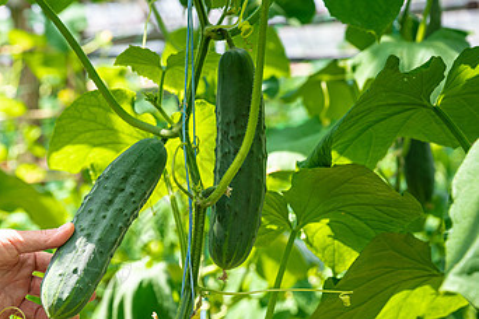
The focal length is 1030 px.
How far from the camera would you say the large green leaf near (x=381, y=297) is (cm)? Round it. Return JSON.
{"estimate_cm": 98}

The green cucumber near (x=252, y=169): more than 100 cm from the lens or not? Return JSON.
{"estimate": false}

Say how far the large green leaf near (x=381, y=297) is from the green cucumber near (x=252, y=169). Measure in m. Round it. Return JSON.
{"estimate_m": 0.23}

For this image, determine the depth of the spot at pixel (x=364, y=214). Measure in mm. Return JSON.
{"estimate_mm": 996}

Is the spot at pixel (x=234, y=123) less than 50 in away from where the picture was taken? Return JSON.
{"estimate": true}

